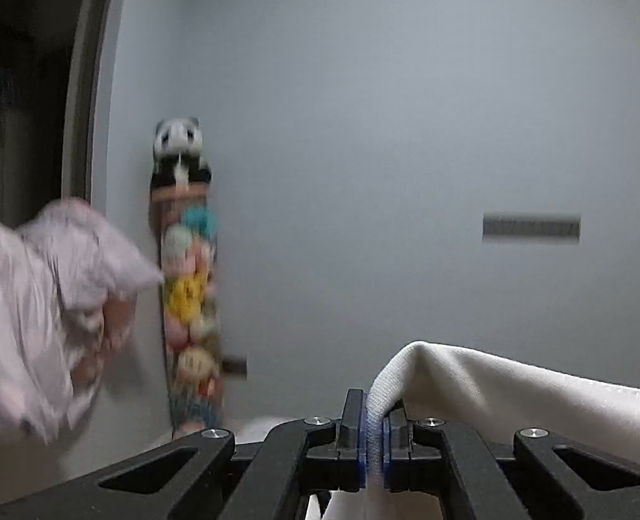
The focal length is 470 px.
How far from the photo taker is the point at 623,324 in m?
1.61

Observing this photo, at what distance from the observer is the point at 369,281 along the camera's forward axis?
6.265 feet

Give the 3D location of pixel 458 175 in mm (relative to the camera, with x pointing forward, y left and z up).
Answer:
(1798, -548, 342)

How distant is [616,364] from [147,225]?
2.08 metres

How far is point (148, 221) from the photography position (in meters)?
1.95

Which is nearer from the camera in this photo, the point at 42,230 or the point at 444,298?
the point at 42,230

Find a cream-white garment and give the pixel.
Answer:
[577, 409]

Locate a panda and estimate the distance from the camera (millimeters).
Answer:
(179,143), 1918 millimeters

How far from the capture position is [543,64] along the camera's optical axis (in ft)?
5.48

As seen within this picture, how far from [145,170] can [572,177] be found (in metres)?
1.79

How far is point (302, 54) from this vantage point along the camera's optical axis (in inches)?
76.25

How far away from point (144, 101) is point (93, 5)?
1.726 ft

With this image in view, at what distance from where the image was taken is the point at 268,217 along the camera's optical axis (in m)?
2.01

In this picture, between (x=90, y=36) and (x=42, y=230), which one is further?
(x=90, y=36)

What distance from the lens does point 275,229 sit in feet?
6.57

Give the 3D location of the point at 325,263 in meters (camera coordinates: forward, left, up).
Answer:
(1.955, -0.021, -0.016)

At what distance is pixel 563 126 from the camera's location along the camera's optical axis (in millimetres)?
1665

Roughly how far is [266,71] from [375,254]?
37.81 inches

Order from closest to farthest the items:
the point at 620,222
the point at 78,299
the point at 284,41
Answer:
the point at 78,299, the point at 620,222, the point at 284,41
